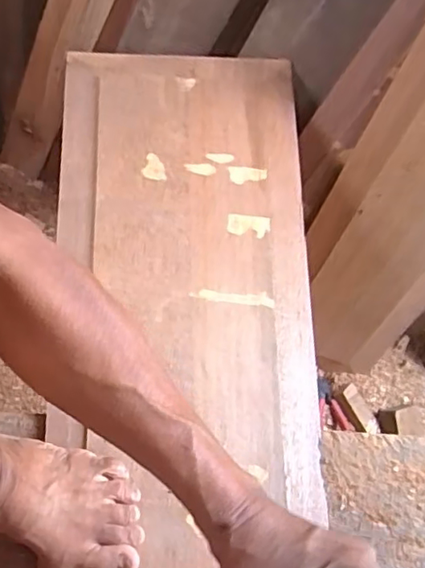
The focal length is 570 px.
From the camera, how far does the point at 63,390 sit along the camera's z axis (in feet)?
1.125

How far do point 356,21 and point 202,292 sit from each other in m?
0.366

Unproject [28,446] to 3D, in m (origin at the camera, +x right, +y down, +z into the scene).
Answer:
(-0.172, 0.153, 0.499)

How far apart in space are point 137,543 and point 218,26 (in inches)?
25.06

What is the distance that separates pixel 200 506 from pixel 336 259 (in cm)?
56.9

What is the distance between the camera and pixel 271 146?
72.2 cm

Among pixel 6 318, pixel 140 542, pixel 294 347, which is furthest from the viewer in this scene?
pixel 294 347

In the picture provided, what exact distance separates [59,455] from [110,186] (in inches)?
12.58

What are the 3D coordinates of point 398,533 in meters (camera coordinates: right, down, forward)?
(0.187, 0.254, 0.550)

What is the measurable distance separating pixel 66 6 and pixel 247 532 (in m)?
0.699

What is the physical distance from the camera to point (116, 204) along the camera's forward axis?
26.20 inches

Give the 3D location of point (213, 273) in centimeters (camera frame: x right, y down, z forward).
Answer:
(-0.1, -0.4, 63.5)

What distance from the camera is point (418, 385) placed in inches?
41.49

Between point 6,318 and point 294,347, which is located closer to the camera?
point 6,318

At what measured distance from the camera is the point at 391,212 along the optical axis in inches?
31.40

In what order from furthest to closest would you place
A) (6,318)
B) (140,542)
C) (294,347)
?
(294,347) > (140,542) > (6,318)

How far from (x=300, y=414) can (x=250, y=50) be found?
481 mm

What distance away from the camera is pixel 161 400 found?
34.5 centimetres

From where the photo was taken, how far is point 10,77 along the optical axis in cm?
92.1

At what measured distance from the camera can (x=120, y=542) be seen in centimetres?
47.2

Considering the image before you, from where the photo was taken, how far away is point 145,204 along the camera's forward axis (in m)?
0.667
